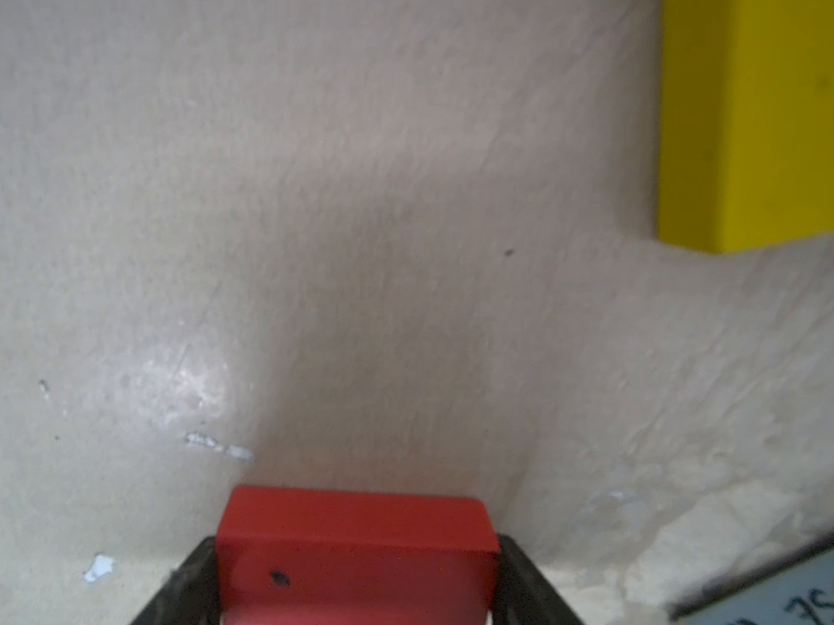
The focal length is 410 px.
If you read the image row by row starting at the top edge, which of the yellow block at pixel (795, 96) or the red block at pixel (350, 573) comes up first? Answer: The yellow block
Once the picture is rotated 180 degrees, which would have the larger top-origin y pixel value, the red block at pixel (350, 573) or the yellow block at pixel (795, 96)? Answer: The yellow block
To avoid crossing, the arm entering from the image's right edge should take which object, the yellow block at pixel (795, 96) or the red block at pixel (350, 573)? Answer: The yellow block
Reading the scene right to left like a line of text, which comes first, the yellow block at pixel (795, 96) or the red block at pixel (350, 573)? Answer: The yellow block
